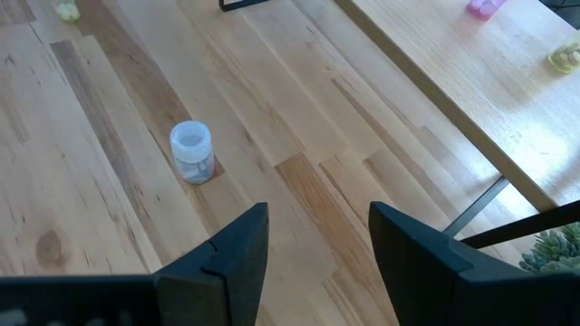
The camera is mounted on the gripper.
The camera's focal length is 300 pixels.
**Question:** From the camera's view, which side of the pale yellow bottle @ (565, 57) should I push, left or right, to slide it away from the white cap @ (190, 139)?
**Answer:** left

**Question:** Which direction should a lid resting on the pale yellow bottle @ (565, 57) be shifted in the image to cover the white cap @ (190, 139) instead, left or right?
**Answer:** left

